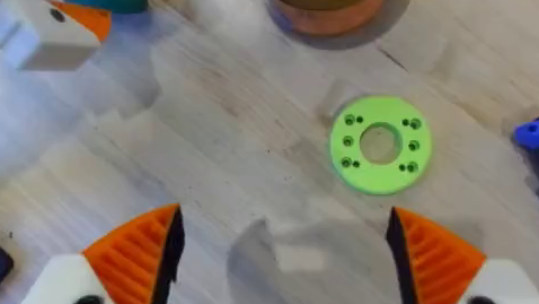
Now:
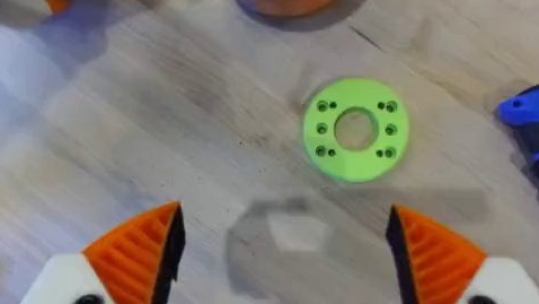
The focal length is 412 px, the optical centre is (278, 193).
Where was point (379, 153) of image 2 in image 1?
[401, 167]
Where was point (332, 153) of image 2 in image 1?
[356, 164]
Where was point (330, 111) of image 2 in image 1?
[357, 125]
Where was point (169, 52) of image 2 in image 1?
[206, 62]
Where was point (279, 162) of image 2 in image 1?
[304, 171]
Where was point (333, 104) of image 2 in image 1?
[359, 119]
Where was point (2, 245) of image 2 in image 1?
[32, 236]
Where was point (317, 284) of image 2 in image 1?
[335, 291]
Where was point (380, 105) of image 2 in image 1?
[405, 122]
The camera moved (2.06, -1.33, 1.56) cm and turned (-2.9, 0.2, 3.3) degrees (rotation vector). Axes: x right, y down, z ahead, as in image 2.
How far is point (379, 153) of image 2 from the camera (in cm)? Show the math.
Match in image 1: (401, 167)
Lens distortion: small
With the camera's turn undone = (401, 167) rotated by (2.9, -0.2, -3.3) degrees = (398, 139)
Disparity in x = 398 - 379 = 19 px
Pixels from centre = 398 - 278 = 120 px
Depth = (focal length * move right - pixels from centre * move ahead) / disparity = (412 * 2.06 - 120 * 1.56) / 19 = (848.72 - 187.2) / 19 = 661.52 / 19 = 34.8 cm
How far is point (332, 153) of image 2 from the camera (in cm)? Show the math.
Match in image 1: (356, 164)
Lens distortion: small
With the camera's turn undone = (356, 164) rotated by (2.9, -0.2, -3.3) degrees = (353, 139)
Disparity in x = 353 - 332 = 21 px
Pixels from centre = 353 - 278 = 75 px
Depth = (focal length * move right - pixels from centre * move ahead) / disparity = (412 * 2.06 - 75 * 1.56) / 21 = (848.72 - 117) / 21 = 731.72 / 21 = 34.8 cm
